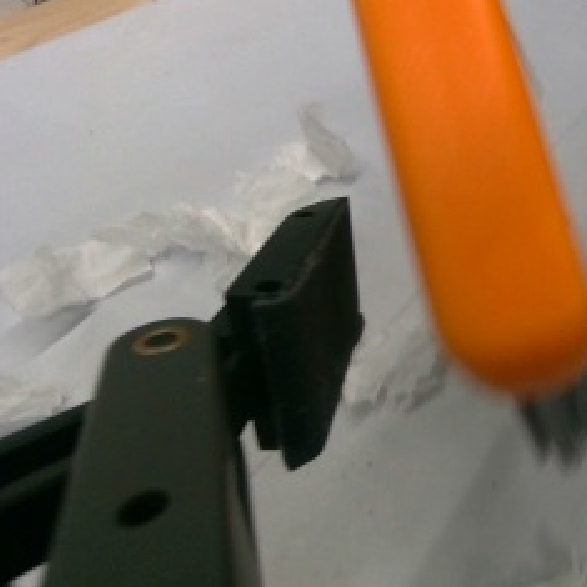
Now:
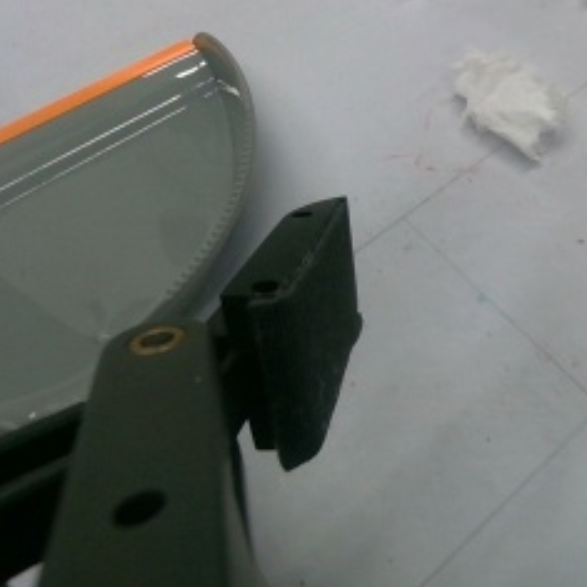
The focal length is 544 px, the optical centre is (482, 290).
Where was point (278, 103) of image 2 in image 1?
out of view
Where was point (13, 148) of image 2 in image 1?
out of view
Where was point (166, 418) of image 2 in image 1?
on the gripper
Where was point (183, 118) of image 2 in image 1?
out of view
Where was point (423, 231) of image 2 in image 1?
out of view
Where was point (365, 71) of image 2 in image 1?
out of view
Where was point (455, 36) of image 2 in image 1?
out of view
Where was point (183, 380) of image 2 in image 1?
on the gripper
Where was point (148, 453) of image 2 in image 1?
on the gripper
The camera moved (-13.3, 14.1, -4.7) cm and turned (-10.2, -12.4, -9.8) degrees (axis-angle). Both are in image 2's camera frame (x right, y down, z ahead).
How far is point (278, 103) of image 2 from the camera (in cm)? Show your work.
Same point in image 1: out of view, so can't triangulate
Estimated depth ≈ 22.2 cm
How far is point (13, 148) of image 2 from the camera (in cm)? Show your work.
Same point in image 1: out of view, so can't triangulate
Estimated depth ≈ 21.0 cm
